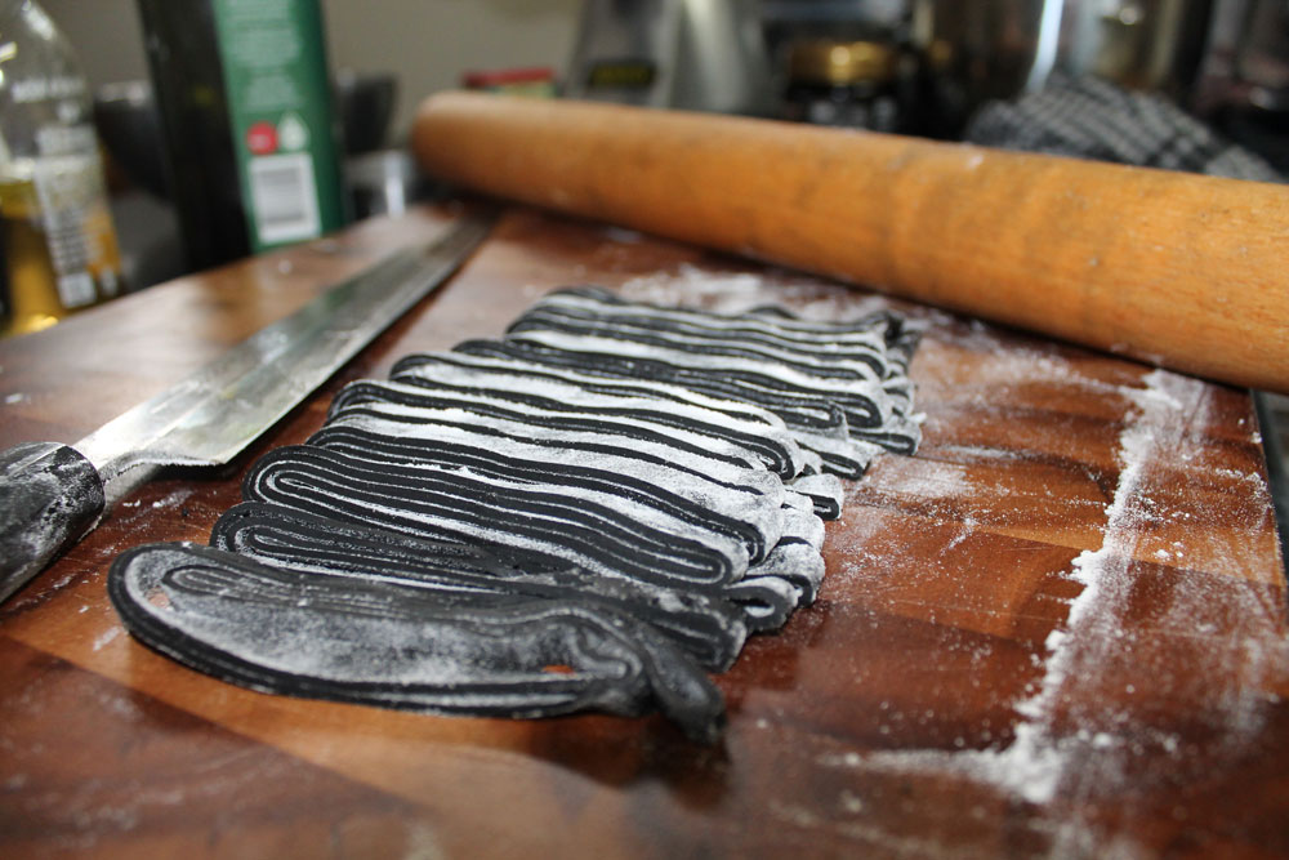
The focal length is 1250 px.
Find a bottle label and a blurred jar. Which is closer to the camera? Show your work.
Bottle label: at (75, 215), depth ≈ 58.8 cm
Blurred jar: at (843, 84), depth ≈ 76.9 cm
Depths: 58.8 < 76.9
Closer: bottle label
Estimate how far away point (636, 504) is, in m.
0.37
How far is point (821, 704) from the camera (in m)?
0.34
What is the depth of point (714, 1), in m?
0.83
